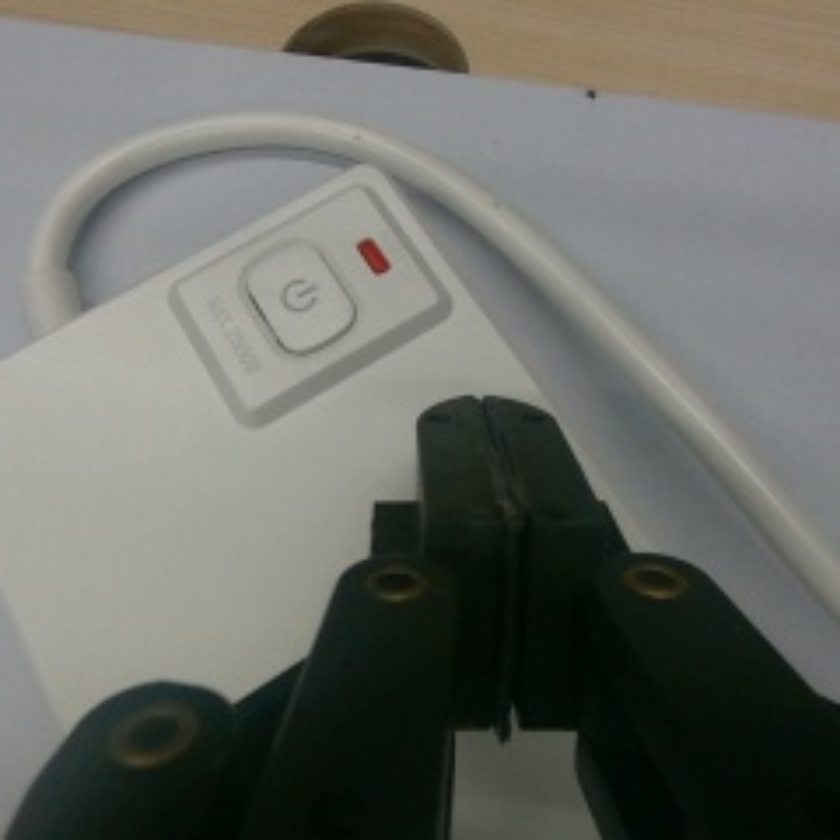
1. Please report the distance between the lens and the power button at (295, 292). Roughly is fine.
0.12 m.
